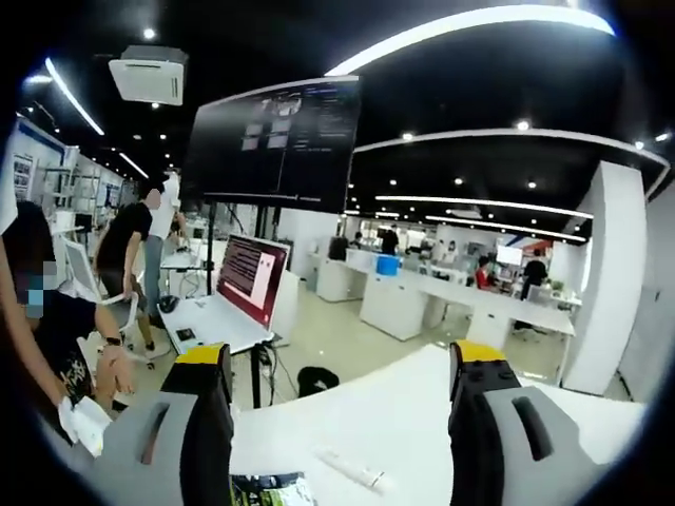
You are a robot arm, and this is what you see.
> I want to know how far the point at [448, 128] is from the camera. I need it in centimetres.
The camera is 228.7 centimetres from the point at [448, 128].
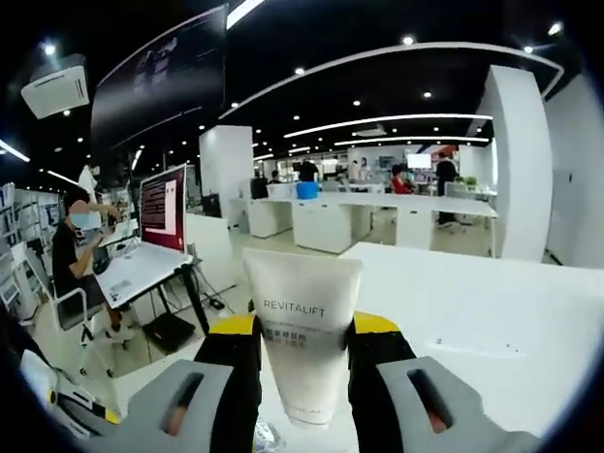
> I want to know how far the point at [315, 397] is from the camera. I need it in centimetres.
The camera is 10.6 centimetres from the point at [315, 397].
